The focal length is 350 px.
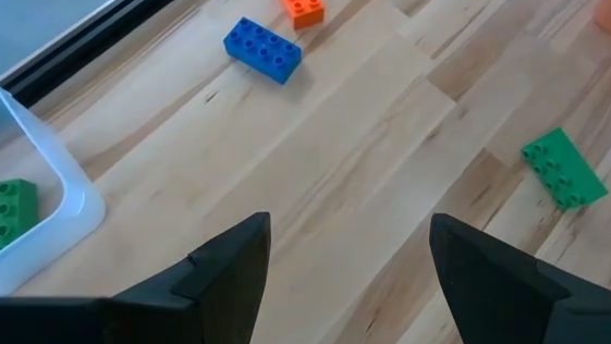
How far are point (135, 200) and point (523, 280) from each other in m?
0.295

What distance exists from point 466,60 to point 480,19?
54 mm

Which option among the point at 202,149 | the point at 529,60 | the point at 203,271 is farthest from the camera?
the point at 529,60

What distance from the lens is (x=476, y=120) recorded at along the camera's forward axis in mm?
314

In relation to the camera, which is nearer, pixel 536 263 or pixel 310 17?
pixel 536 263

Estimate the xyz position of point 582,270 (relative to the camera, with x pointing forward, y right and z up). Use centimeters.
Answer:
(27.5, 22.7, -8.1)

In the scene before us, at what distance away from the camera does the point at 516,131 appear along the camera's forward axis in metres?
0.310

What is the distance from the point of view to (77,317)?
3.6 cm

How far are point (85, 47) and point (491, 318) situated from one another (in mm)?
375

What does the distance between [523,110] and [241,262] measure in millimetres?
331

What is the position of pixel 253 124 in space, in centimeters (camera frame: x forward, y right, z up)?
(31.4, -4.6, 4.2)

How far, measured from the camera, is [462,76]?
1.070 feet

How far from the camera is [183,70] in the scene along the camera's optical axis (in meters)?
0.331

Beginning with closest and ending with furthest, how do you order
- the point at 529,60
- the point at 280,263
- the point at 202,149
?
the point at 280,263, the point at 202,149, the point at 529,60

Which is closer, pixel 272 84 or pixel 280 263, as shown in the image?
pixel 280 263

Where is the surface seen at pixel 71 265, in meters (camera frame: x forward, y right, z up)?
(0.283, -0.182, -0.073)

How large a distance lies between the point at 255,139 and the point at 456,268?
9.55 inches

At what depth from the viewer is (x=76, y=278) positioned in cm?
28.0

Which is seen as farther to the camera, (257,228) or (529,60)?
(529,60)

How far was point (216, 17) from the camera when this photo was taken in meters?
0.347

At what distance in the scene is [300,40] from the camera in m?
0.339

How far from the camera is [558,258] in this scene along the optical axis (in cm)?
27.8
